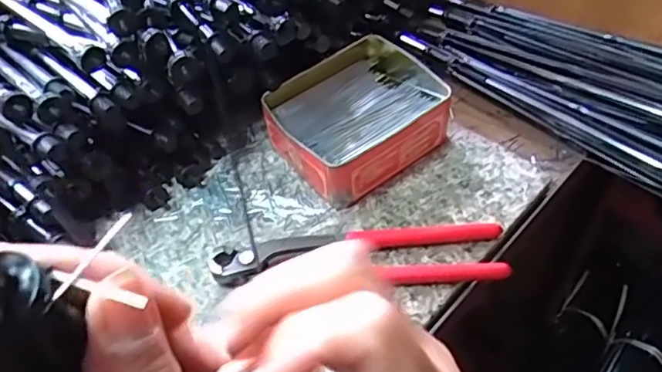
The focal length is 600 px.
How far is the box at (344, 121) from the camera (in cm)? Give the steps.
Edge pixels: (287, 161), (428, 67)
True span ~ 13.0 cm
Apparent span = sqrt((428 - 287)**2 + (161 - 67)**2) = 169 px
Depth = focal length * true span / apparent span = 600 * 13.0 / 169 = 46.2 cm
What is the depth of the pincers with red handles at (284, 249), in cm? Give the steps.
Edge pixels: (215, 280), (505, 263)
True span ~ 19.7 cm
Apparent span = sqrt((505 - 215)**2 + (280 - 263)**2) = 290 px
Depth = focal length * true span / apparent span = 600 * 19.7 / 290 = 40.8 cm
